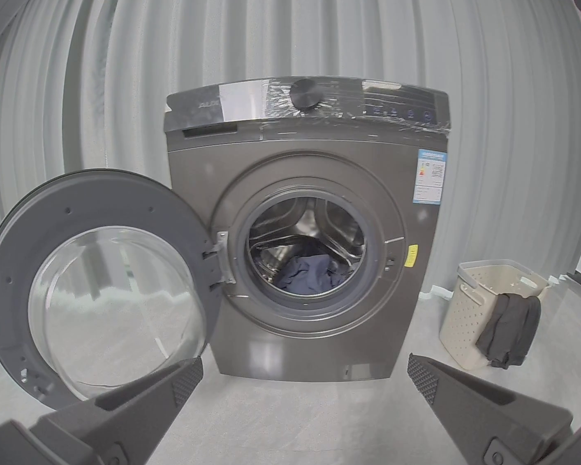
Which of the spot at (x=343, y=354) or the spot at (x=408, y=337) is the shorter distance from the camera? the spot at (x=343, y=354)
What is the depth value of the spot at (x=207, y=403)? 53.7 cm
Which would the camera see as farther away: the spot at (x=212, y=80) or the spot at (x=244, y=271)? the spot at (x=212, y=80)
